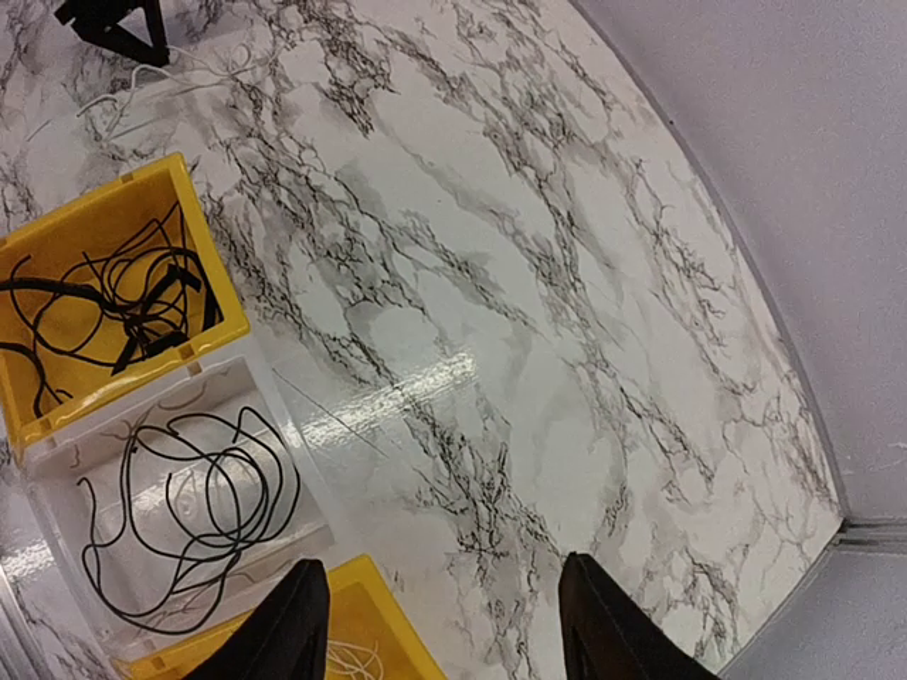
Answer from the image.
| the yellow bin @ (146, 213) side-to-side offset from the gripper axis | 0.18 m to the left |
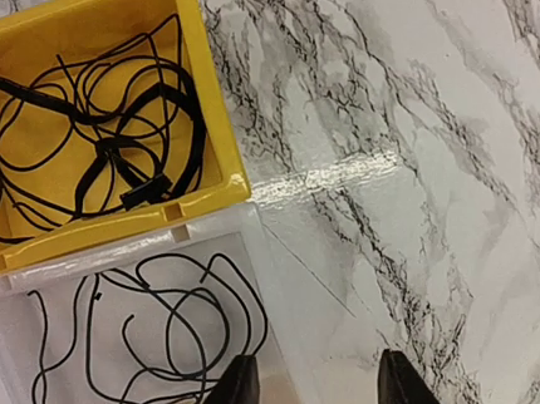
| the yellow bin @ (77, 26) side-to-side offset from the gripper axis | 0.12 m to the left |
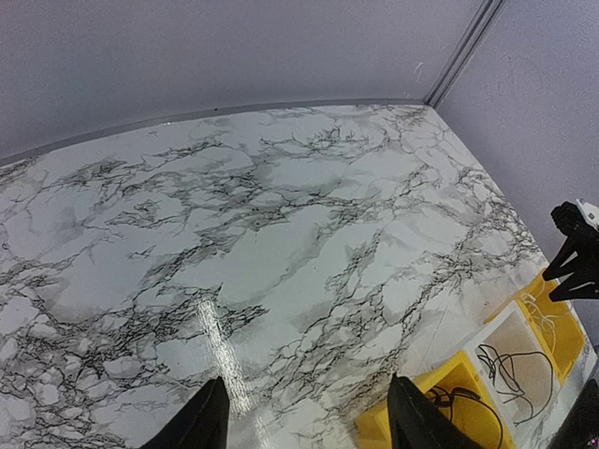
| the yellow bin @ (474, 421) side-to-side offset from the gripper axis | 0.18 m to the right |
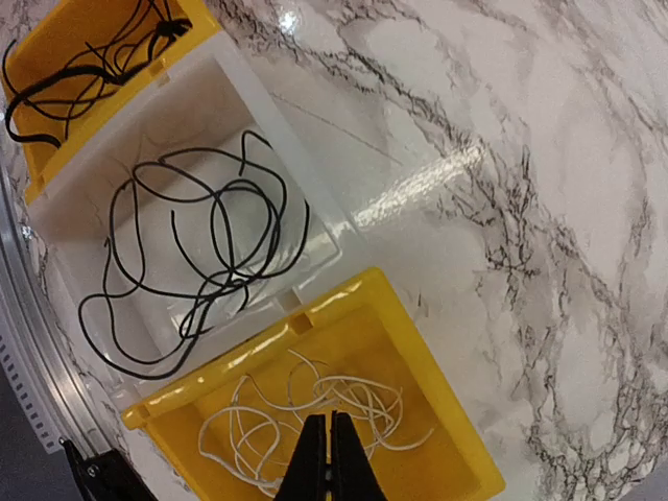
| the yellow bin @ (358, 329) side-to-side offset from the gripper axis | 0.02 m to the right |
